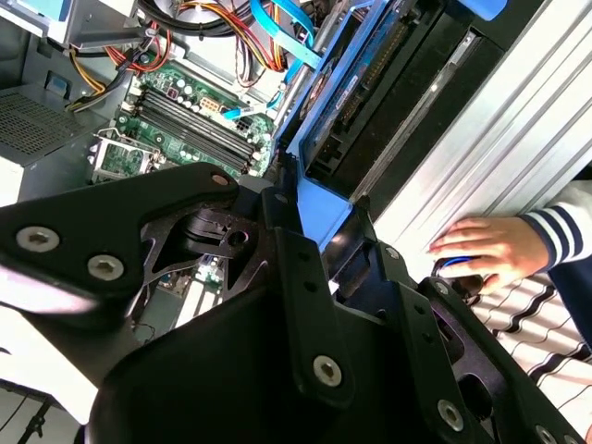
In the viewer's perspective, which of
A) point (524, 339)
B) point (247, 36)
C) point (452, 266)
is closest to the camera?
point (247, 36)

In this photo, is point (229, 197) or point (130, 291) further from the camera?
point (229, 197)

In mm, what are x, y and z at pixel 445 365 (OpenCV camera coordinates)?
(33, 32, 80)

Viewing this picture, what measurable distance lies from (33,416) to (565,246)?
168.9 cm

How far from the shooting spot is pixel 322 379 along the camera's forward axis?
2.47 inches

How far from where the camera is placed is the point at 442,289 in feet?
0.392

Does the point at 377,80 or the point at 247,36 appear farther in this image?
the point at 247,36

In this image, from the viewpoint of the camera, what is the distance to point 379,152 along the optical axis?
0.463ft

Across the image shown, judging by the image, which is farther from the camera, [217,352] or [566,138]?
[566,138]

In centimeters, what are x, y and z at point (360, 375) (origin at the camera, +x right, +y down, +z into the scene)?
(1.3, 3.2, 7.4)

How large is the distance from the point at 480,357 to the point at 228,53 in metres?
0.373

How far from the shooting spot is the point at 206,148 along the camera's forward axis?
413 millimetres

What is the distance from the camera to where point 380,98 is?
0.438 feet

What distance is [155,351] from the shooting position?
0.202 ft

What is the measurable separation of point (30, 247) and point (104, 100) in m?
0.404

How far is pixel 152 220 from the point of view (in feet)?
0.273

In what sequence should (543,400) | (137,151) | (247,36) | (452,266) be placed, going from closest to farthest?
(543,400) < (247,36) < (137,151) < (452,266)

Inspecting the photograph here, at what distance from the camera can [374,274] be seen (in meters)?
0.116

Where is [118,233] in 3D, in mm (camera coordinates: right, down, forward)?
(-36, 3, 74)

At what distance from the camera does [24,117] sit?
0.337 m

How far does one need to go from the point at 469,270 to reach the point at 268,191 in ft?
1.335

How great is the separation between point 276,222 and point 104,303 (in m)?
0.051
